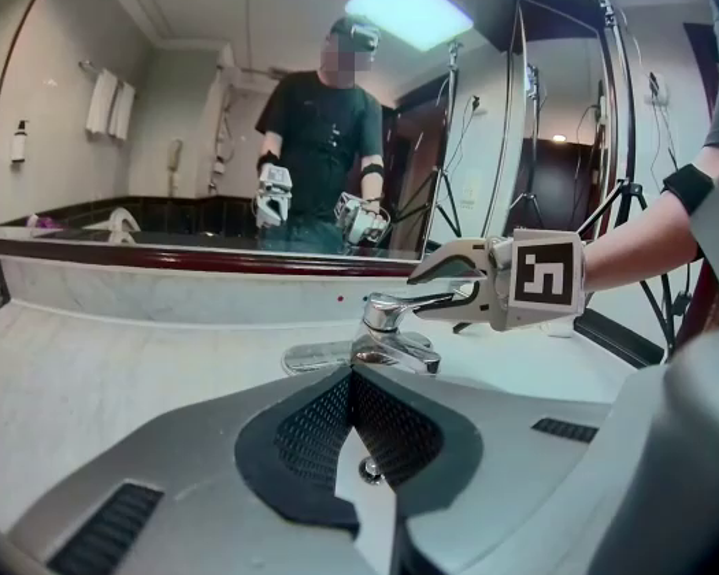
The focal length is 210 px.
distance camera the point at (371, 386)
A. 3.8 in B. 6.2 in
A
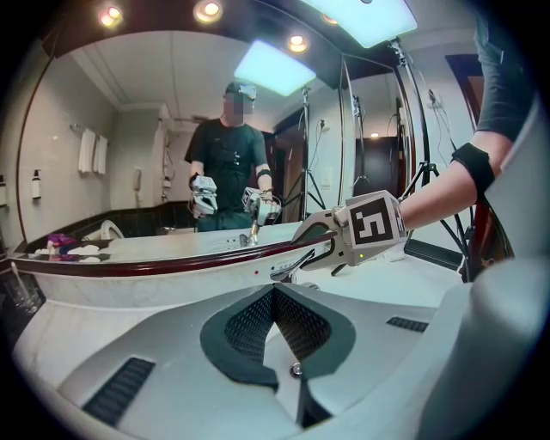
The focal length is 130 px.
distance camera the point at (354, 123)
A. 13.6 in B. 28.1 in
B
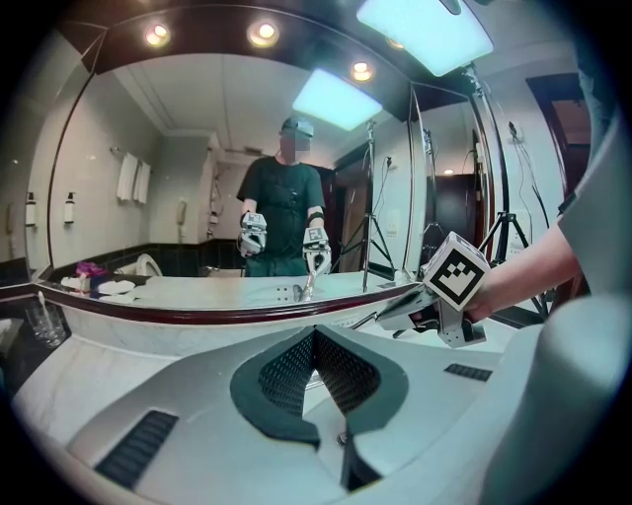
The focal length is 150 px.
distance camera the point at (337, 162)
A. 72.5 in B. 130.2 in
A
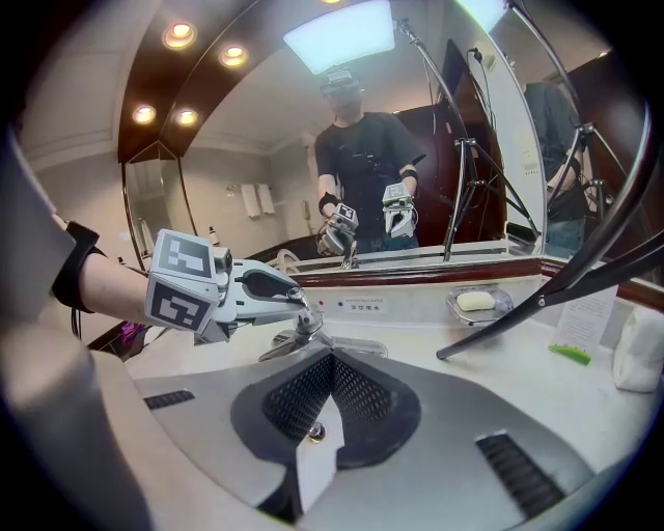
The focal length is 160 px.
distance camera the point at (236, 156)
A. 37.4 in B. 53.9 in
B
